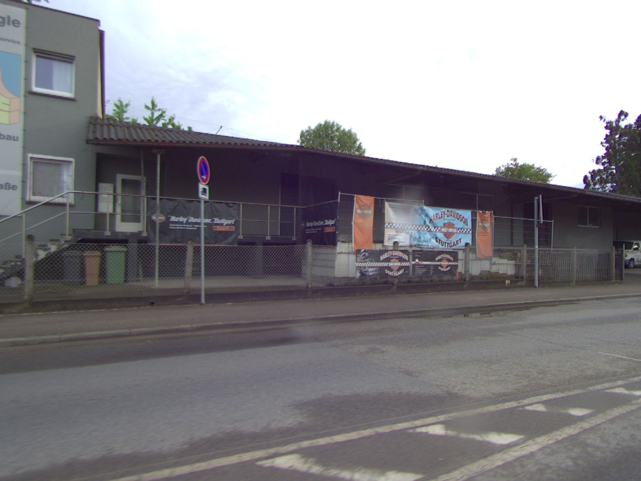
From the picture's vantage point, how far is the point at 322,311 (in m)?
8.62

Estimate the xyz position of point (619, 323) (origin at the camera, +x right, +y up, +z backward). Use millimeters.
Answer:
(5974, -1602, -8093)

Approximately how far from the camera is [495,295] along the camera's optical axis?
11853mm

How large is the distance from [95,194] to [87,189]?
6.98ft

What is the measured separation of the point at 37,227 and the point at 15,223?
0.56 meters

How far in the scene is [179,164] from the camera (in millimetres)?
14283

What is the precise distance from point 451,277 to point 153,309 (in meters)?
9.37

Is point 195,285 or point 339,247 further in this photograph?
point 339,247

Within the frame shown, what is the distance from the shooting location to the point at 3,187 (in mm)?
11927

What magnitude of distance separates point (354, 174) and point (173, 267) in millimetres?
8394

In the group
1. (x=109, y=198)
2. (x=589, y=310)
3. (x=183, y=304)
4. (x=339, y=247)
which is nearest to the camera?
(x=183, y=304)

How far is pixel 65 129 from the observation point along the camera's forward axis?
499 inches

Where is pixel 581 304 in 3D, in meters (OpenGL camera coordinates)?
(7.07, -1.67, -10.98)

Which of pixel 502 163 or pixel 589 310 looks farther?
pixel 502 163

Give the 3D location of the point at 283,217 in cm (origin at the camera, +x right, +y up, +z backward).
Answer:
(-152, 89, -1650)

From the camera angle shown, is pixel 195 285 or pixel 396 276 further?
pixel 396 276

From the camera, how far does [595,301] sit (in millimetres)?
11740

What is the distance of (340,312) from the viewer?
28.9 feet

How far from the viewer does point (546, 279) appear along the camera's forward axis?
1594 centimetres

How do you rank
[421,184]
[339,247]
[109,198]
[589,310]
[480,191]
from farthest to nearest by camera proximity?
1. [480,191]
2. [421,184]
3. [109,198]
4. [339,247]
5. [589,310]

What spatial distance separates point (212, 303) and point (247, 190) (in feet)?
23.2

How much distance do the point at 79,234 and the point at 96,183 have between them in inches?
102

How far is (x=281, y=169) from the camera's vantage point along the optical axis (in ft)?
53.7
